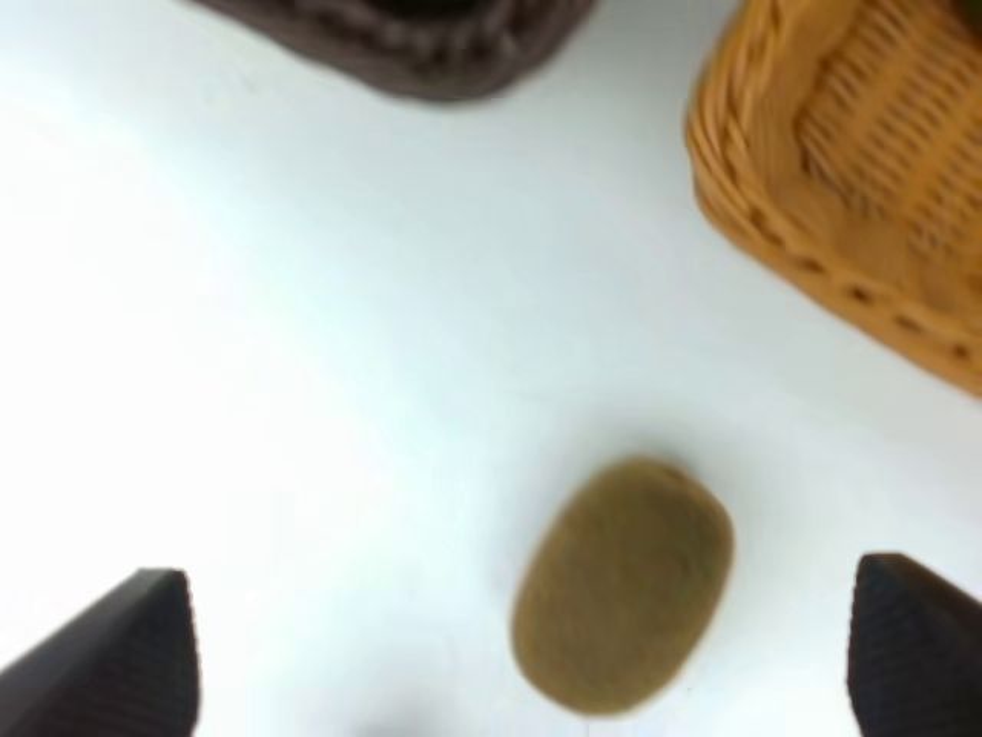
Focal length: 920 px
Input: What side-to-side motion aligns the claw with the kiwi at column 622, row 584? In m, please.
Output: Right 0.036 m.
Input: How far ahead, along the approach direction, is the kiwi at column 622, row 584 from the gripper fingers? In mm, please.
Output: 134 mm.
